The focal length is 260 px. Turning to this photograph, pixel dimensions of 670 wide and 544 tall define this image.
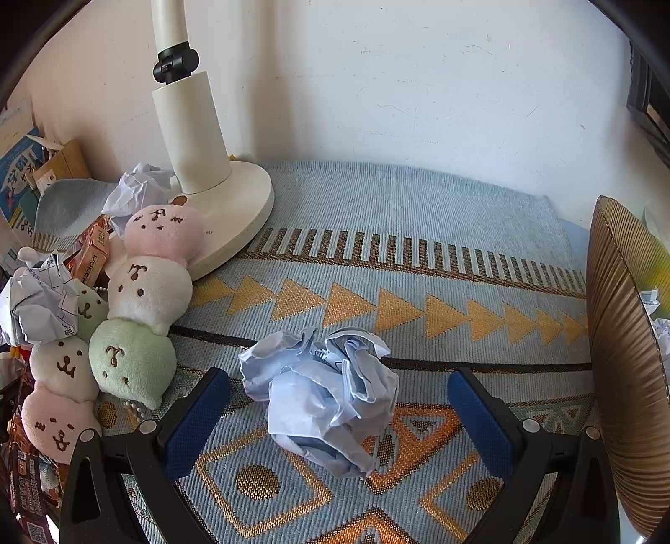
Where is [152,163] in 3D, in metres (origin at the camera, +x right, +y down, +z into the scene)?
(-0.232, -0.166, 0.236)

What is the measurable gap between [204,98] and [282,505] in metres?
0.243

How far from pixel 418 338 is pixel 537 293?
0.098 m

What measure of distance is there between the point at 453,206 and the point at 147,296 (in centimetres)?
21.5

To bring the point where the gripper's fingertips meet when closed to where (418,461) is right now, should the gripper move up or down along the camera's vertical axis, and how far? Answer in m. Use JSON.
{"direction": "down", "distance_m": 0.033}

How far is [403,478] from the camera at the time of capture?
0.270 feet

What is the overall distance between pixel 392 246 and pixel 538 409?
0.129m

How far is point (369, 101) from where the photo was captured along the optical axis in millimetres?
171

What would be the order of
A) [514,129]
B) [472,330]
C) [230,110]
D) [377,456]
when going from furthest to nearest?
[230,110], [514,129], [472,330], [377,456]

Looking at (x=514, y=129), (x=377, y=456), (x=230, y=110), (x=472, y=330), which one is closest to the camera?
(x=377, y=456)

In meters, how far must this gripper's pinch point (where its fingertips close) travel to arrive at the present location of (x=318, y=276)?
0.049

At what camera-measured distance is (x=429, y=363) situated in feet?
0.367

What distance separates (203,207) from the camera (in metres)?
0.164

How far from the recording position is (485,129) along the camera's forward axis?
164 millimetres

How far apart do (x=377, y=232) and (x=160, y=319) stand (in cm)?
13.6

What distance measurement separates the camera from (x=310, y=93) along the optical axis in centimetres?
17.1

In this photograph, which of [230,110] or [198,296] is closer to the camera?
[198,296]

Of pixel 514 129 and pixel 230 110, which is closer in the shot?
pixel 514 129

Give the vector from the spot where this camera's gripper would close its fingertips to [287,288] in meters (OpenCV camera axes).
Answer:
(-0.027, -0.039, 0.009)

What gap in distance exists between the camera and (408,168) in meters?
0.210

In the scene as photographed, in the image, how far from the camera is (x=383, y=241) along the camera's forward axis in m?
0.158

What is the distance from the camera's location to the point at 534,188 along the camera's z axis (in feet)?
0.623

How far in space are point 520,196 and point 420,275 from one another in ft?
0.555

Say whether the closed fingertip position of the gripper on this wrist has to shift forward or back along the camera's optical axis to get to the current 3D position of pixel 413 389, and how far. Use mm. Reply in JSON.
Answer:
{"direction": "back", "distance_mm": 24}

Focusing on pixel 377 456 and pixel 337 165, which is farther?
pixel 337 165

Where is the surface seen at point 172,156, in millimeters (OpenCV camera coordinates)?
(-126, -107, 151)

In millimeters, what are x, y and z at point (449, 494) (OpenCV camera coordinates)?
(48, 84, 75)
